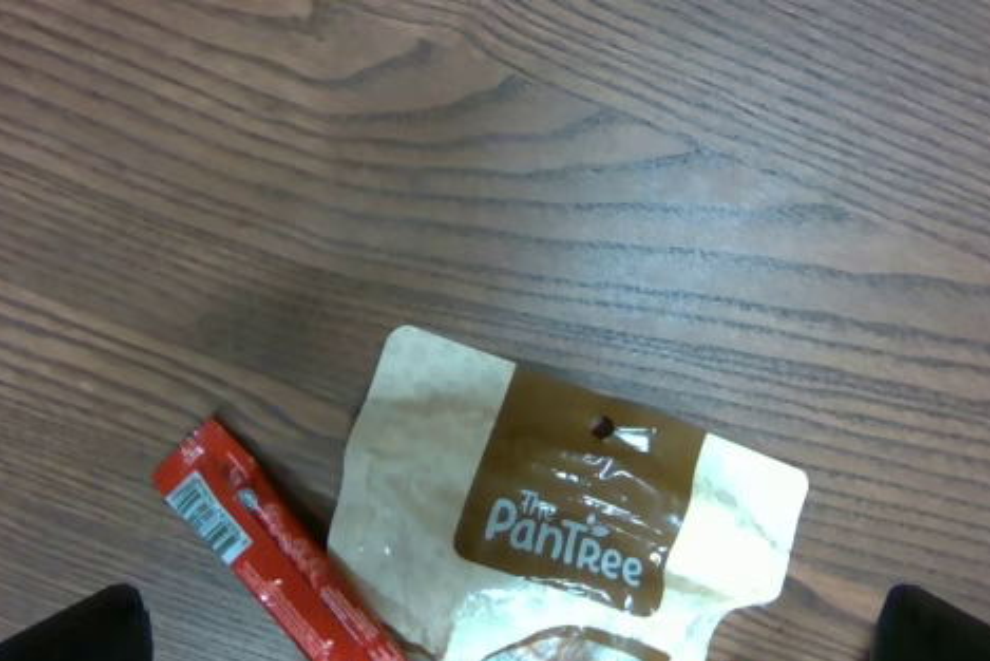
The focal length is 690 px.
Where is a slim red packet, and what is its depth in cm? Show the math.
Pixel: (214, 486)
Edge pixels: (288, 634), (347, 583)
Size in the image = √((347 - 288)² + (634 - 583)²) = 78 px
Actual size ≈ 2.7 cm
Depth = focal length × actual size / size in the image = 690 × 2.7 / 78 = 23.9 cm
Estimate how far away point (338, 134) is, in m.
0.221
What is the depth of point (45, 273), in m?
0.227
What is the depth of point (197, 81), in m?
0.218
